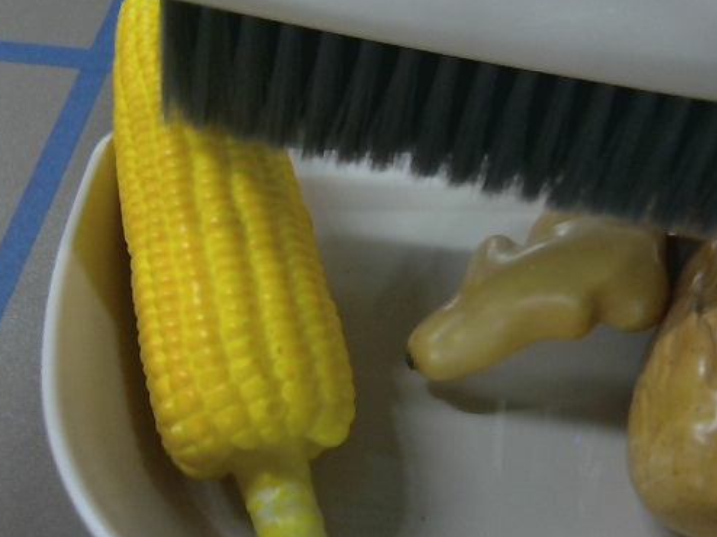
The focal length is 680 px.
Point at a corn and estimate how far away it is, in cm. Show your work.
Pixel: (244, 354)
Endpoints: (136, 306), (322, 266)
Apparent span = sqrt((322 - 136)^2 + (306 - 266)^2) = 190 px
Physical span: about 4.6 cm
Distance from the camera = focal length * physical span / apparent span = 680 * 4.6 / 190 = 16.5 cm
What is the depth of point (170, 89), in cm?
14.1
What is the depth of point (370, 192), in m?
0.23
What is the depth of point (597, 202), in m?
0.14
